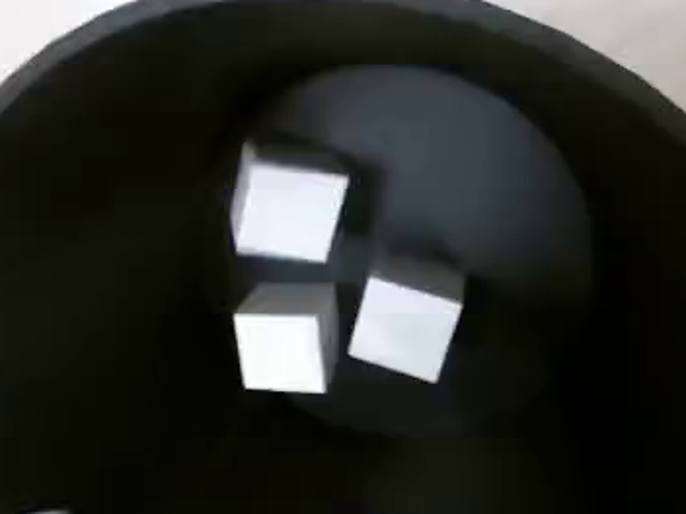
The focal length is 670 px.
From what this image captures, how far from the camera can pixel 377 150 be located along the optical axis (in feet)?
0.67

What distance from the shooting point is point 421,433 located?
232 mm

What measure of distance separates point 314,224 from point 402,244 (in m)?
0.03

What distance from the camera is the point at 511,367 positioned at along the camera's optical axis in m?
0.22

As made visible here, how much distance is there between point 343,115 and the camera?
20.4 centimetres

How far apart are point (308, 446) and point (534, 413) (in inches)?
2.72

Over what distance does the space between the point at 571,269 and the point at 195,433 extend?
0.12 meters

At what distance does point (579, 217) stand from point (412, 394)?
0.07m

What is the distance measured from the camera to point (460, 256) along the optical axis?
0.21m

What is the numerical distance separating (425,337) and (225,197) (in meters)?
0.07

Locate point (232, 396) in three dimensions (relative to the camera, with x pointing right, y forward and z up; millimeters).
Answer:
(-36, 224, -47)

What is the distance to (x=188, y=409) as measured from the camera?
20.7 cm

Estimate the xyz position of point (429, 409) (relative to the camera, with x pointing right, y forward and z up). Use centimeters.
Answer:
(2.7, 22.9, -5.0)

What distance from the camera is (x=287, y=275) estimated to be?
219 mm

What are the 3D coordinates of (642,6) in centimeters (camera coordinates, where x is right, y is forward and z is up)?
(6.9, 18.6, 5.9)

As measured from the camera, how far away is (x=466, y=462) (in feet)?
0.72

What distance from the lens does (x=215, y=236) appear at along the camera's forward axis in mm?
218

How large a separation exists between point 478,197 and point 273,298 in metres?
0.06
